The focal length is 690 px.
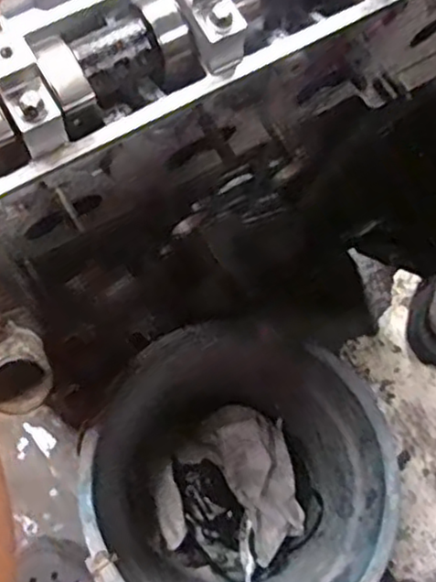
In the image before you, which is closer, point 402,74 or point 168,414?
point 402,74

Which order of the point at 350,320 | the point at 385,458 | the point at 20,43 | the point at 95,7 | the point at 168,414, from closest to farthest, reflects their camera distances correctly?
1. the point at 20,43
2. the point at 95,7
3. the point at 385,458
4. the point at 168,414
5. the point at 350,320

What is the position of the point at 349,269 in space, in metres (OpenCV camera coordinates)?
(0.168, -0.028, 0.889)

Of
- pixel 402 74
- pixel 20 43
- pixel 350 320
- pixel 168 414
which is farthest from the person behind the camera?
pixel 350 320

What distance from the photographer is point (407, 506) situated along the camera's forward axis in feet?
2.663

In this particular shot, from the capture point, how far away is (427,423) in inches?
33.22

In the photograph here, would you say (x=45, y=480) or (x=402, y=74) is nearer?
(x=402, y=74)

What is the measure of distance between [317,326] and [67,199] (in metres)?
0.535

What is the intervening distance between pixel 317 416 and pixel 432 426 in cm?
22.0

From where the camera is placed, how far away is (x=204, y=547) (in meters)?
0.768

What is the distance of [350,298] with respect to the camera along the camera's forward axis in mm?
874

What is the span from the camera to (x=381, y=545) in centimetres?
56.8

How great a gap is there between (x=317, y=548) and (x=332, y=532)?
0.085 ft

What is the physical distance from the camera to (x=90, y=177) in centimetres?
36.9

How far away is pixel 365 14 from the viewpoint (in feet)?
1.141

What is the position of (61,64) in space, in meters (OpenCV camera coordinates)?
(-0.069, -0.099, 0.297)

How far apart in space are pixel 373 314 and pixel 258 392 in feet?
0.693

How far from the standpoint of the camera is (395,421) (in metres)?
0.840

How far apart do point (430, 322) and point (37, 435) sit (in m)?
0.493

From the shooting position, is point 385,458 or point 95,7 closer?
point 95,7

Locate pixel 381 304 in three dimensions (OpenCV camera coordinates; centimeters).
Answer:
(20.8, 1.7, 88.6)

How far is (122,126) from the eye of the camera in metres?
0.319

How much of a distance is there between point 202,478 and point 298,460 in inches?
4.29
